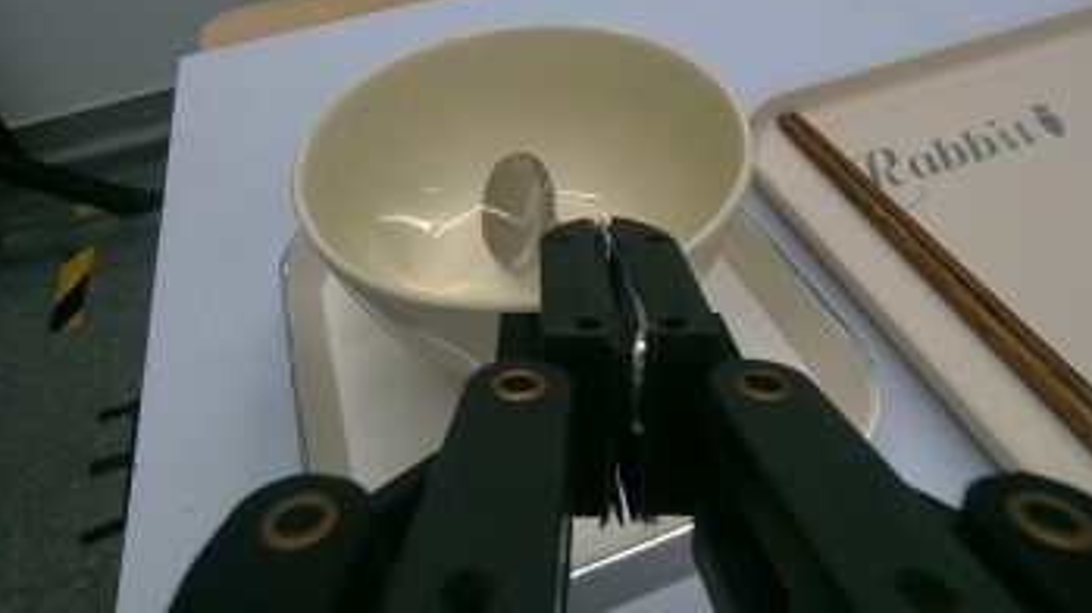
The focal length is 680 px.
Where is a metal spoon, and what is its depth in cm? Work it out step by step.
Pixel: (517, 207)
Edges: (519, 154), (519, 270)
Apparent span = 270 - 154 = 116 px
Real span: about 4.1 cm
Depth = focal length * real span / apparent span = 680 * 4.1 / 116 = 24.0 cm
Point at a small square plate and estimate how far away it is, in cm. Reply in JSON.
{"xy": [339, 395], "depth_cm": 20.8}
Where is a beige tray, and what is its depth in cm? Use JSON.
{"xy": [1056, 220], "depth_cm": 23.1}
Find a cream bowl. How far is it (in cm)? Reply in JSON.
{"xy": [414, 161], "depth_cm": 22.6}
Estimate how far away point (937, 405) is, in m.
0.190
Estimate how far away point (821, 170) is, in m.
0.256
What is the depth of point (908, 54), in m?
0.288
